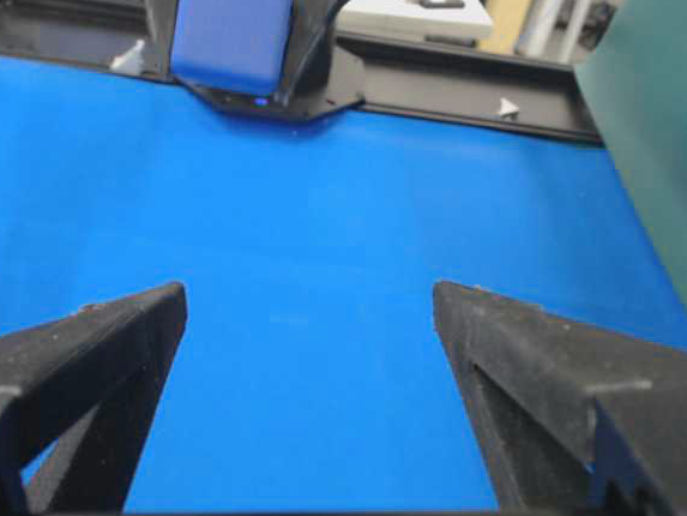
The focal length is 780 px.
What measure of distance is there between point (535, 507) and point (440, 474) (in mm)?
366

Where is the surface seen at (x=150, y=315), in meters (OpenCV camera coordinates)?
(-0.033, 0.010, 0.132)

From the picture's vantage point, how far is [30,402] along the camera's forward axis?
0.290ft

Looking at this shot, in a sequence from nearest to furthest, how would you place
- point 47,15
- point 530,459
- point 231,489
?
point 530,459, point 231,489, point 47,15

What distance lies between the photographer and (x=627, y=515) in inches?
3.24

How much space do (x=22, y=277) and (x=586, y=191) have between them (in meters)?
0.508

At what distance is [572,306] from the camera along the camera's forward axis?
61.2cm

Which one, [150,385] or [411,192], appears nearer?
[150,385]

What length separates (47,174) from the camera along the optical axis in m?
0.606

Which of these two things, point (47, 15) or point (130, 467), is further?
point (47, 15)

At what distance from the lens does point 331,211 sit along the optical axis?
25.28 inches

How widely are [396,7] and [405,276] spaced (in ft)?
1.971

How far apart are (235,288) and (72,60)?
1.099 feet

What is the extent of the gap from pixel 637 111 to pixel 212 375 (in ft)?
1.702

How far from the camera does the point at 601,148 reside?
0.818m

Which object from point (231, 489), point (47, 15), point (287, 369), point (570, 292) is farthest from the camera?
point (47, 15)

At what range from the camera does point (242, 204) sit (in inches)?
24.64

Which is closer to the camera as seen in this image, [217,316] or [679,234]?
[217,316]

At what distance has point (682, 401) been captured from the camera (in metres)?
0.086

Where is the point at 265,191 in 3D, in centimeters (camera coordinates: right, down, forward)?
(-6.5, -5.5, 64.6)

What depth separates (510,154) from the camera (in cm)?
77.0

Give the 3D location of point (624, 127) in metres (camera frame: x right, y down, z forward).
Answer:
(0.280, -0.130, 0.787)
